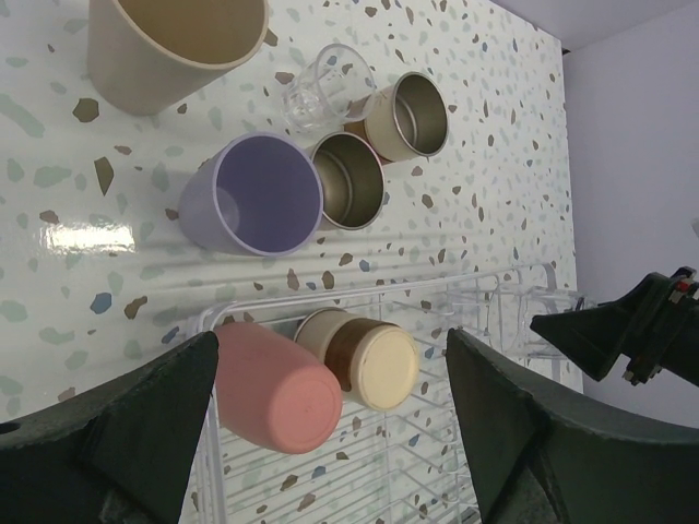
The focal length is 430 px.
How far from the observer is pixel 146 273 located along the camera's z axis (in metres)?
0.317

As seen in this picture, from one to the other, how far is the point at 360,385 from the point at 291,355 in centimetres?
6.2

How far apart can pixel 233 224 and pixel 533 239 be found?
0.506m

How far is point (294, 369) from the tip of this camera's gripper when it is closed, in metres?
0.112

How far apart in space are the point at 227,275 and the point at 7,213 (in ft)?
0.494

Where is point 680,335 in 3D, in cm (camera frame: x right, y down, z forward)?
(25.7, 5.6, 33.3)

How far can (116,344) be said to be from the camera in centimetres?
30.2

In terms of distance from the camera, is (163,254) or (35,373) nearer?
(35,373)

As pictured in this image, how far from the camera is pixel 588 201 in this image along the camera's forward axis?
2.640 feet

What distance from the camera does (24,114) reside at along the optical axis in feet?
0.893

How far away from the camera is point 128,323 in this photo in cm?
30.8

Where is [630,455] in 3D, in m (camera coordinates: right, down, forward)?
(0.034, 0.023, 0.052)

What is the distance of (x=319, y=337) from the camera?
324 mm

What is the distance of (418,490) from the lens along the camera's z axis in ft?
1.632

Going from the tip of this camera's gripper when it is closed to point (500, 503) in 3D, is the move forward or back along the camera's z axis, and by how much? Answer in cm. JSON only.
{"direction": "back", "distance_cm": 5.2}

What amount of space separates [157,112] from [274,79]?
4.60 inches

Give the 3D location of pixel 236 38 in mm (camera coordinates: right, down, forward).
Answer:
(-73, -137, 255)

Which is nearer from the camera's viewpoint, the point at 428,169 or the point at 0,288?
the point at 0,288

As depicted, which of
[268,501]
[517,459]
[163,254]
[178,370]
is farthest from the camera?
[268,501]

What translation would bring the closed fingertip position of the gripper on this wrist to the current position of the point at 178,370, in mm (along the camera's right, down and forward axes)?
(-39, 3, -36)

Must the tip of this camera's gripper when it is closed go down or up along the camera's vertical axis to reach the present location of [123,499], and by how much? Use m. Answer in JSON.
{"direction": "down", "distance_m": 0.023}

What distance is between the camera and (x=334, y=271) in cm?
42.9

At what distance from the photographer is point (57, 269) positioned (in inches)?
11.05

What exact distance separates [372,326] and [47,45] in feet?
0.963

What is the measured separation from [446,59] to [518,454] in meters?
0.566

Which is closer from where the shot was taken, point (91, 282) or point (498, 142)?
point (91, 282)

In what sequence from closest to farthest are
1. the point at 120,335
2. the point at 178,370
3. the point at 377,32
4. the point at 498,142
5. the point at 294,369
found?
the point at 178,370
the point at 294,369
the point at 120,335
the point at 377,32
the point at 498,142
